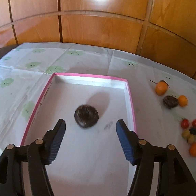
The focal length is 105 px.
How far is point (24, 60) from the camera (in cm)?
35.5
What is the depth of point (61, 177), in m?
0.125
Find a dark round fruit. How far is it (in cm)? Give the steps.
Location: (86, 116)
Edges: (77, 107), (94, 124)
Size in pixels = √((94 − 77)² + (124 − 107)²) = 24 px
Actual size ≈ 4.4 cm
Distance from the camera = focal length × actual size / size in pixels = 105 × 4.4 / 24 = 19.3 cm
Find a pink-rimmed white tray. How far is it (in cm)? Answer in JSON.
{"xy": [130, 100], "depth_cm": 20.1}
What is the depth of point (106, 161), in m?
0.148
